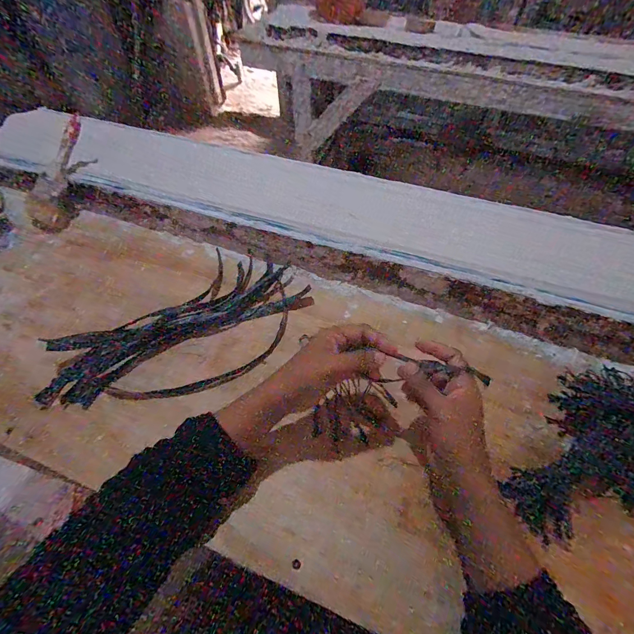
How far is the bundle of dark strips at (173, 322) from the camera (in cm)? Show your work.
Edge pixels: (34, 402), (288, 268)
Physical size ≈ 38.0 cm
Size in the image = √((288 − 34)² + (402 − 268)²) = 287 px
Focal length ≈ 340 px
Distance from the camera = focal length × physical size / size in the image = 340 × 38.0 / 287 = 45.0 cm
